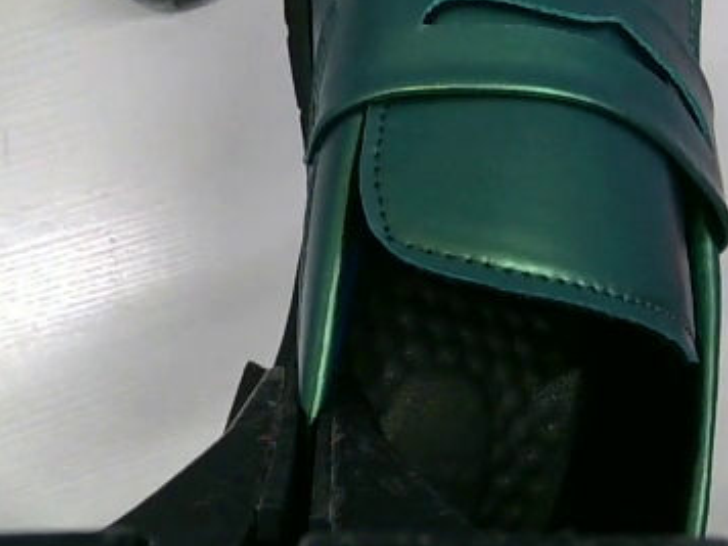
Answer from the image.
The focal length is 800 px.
does the spot at (76, 3) exceed 50 cm in distance from the camera
Answer yes or no. no
camera to the spot at (465, 78) distance pls
I need it in cm. 12 cm
Which is nearer to the camera, would you say: the spot at (567, 270) or the spot at (140, 385)? the spot at (567, 270)
What's the distance to the spot at (152, 244) from the camera position? I need it in cm. 37 cm
